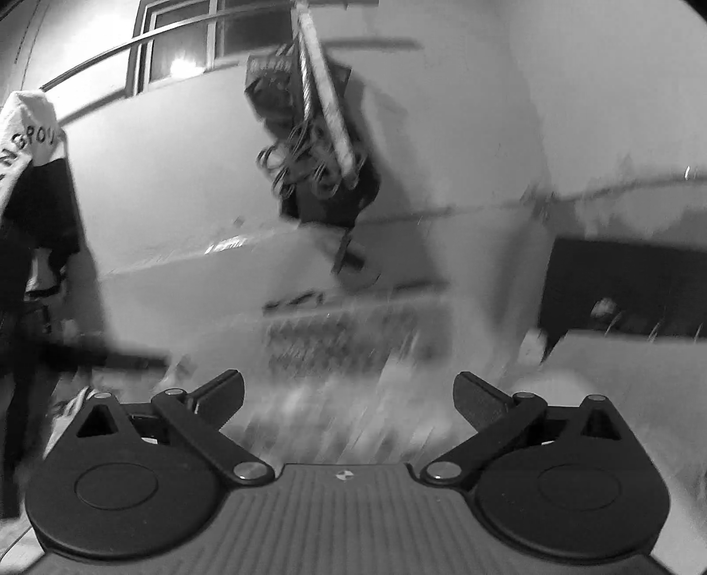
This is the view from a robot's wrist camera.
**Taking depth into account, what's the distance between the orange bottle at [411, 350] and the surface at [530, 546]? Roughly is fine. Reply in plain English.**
Best guess: 28 cm.

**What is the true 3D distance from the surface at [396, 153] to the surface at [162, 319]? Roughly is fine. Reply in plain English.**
Straight line: 105 cm.

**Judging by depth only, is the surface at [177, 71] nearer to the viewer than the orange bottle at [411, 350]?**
No.

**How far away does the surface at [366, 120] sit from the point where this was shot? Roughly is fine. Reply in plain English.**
It's about 105 cm away.

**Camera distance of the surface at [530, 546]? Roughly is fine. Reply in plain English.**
I'd estimate 3 cm.

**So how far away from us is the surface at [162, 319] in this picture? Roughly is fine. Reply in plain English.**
The surface at [162, 319] sits about 108 cm away.

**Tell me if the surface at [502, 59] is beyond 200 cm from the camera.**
No.

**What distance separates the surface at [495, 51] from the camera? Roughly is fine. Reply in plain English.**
The camera is 104 cm from the surface at [495, 51].

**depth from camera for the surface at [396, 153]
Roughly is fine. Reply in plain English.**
Depth: 108 cm.

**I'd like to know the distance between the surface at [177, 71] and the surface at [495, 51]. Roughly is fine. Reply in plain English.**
Around 136 cm.

